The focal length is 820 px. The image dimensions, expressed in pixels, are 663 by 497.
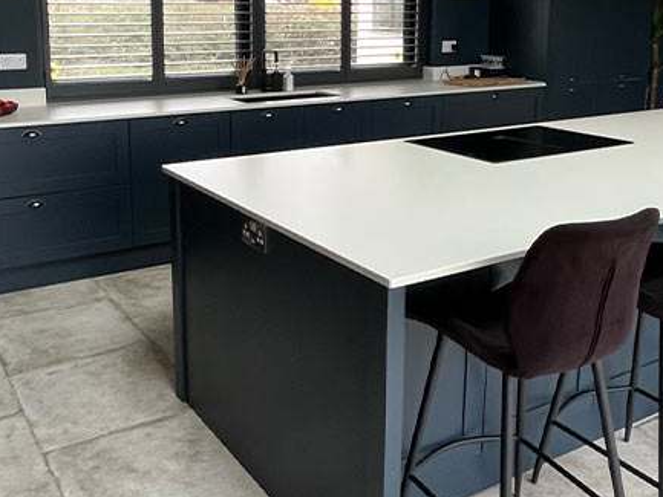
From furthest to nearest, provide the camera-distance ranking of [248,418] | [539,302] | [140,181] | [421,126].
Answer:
1. [421,126]
2. [140,181]
3. [248,418]
4. [539,302]

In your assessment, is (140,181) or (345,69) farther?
(345,69)

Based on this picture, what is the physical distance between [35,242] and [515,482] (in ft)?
9.41

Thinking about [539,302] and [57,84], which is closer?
[539,302]

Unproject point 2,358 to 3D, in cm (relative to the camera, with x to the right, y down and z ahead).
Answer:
(-144, 48, 355)

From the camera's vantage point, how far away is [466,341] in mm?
2047

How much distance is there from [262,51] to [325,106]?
27.7 inches

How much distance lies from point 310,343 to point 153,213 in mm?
2616

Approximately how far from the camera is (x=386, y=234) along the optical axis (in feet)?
7.05

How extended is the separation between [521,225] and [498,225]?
0.06m

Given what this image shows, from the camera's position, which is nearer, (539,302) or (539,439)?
(539,302)

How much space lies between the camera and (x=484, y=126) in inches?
239

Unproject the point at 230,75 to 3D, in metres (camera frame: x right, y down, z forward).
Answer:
(-0.69, -1.18, 5.48)

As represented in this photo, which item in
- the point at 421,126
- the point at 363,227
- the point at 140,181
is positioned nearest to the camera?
the point at 363,227

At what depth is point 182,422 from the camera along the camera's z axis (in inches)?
119

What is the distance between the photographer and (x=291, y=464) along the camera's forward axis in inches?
96.1

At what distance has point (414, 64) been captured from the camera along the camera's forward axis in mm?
6367

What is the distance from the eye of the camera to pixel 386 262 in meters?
1.92

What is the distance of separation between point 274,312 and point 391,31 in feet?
13.9

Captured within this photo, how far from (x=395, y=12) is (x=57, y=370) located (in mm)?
3937

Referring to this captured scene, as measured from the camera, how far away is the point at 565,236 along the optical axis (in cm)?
183

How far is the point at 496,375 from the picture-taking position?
2.53 m

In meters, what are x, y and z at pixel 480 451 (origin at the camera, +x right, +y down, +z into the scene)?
(0.45, 0.62, 2.55)
